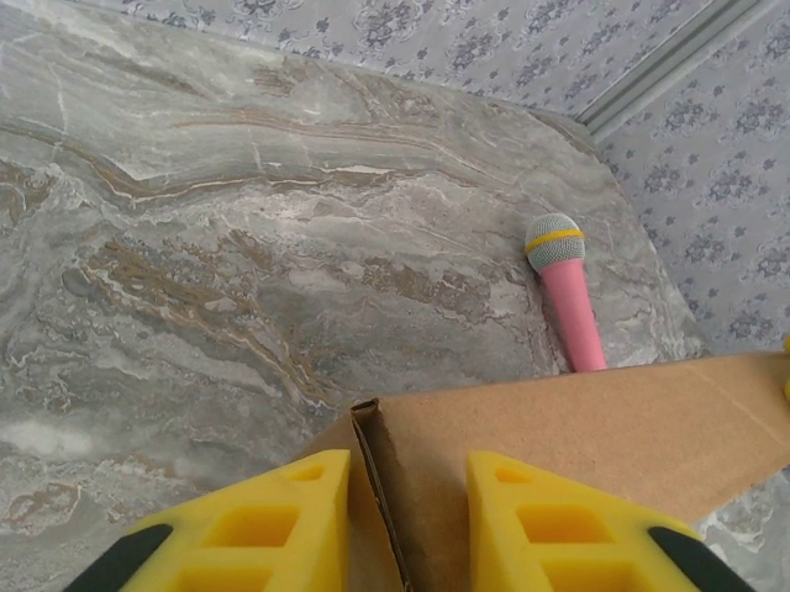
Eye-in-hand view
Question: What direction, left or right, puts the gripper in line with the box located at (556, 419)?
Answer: right

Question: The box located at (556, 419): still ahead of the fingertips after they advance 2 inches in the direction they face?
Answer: no

